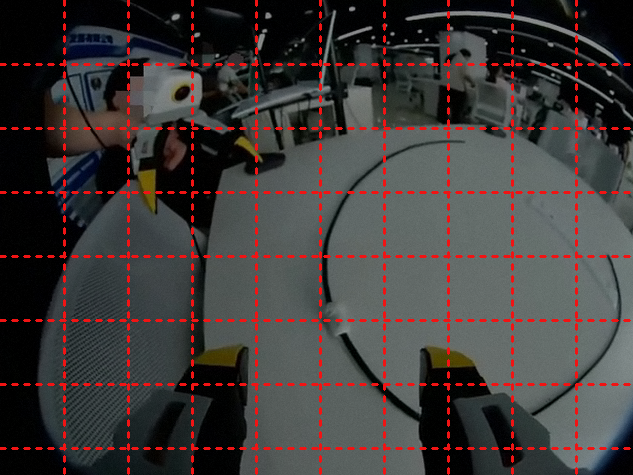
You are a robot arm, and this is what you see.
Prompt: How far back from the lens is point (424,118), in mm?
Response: 2993

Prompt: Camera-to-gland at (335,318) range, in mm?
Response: 189

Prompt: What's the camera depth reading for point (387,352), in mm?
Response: 169

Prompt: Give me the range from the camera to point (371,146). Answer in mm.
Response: 501

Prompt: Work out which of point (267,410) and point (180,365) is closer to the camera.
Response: point (267,410)

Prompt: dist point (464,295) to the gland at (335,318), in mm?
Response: 142

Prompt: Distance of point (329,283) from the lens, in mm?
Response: 236

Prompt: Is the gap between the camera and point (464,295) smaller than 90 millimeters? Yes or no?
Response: no

